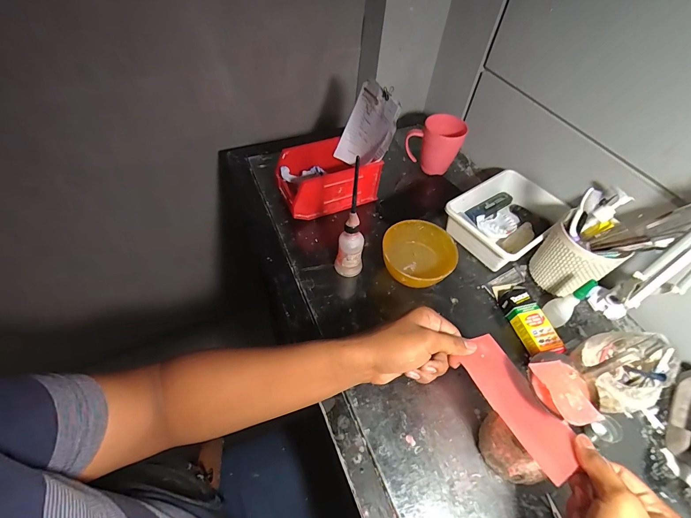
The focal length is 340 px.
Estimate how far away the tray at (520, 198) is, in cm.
59.6
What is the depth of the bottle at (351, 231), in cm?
48.2
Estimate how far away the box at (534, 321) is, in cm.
49.5
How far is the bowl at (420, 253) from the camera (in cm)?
52.5
